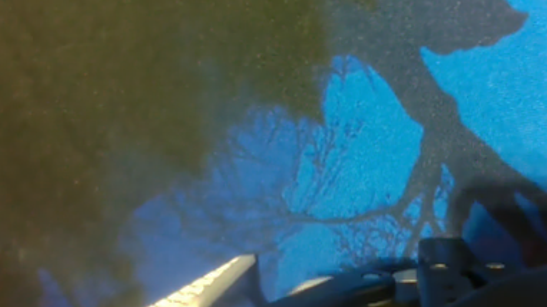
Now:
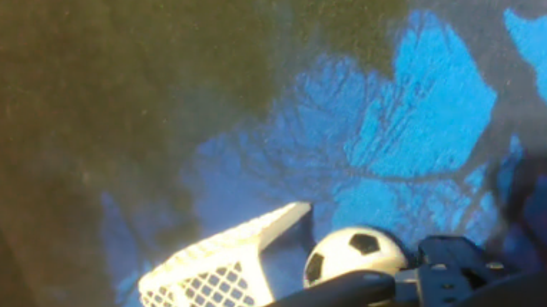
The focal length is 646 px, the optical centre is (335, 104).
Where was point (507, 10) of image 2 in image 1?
[423, 47]
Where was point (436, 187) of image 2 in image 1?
[376, 223]
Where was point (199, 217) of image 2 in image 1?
[142, 283]
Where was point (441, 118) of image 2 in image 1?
[373, 156]
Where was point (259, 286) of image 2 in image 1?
out of view
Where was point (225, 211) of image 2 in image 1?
[169, 274]
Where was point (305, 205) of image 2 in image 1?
[250, 258]
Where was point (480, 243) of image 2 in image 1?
hidden
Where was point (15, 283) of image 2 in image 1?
out of view
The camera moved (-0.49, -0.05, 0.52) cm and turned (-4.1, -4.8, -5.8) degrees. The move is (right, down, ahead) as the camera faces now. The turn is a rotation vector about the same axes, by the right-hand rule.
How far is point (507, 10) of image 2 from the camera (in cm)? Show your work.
Match in image 1: (423, 47)
Lens distortion: small
Corrected for the turn = (423, 47) rotated by (4.1, 4.8, 5.8) degrees = (488, 11)
Disparity in x = 488 − 507 = -19 px
Pixels from centre = 488 − 335 = 153 px
Depth = (focal length × move right − pixels from centre × move ahead) / disparity = (646 × (-0.49) − 153 × 0.52) / (-19) = (-316.54 − 79.56) / (-19) = -396.1 / (-19) = 20.8 cm
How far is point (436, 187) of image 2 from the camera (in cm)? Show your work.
Match in image 1: (376, 223)
Lens distortion: small
Corrected for the turn = (376, 223) rotated by (4.1, 4.8, 5.8) degrees = (420, 183)
Disparity in x = 420 − 436 = -16 px
Pixels from centre = 420 − 335 = 85 px
Depth = (focal length × move right − pixels from centre × move ahead) / disparity = (646 × (-0.49) − 85 × 0.52) / (-16) = (-316.54 − 44.2) / (-16) = -360.74 / (-16) = 22.5 cm
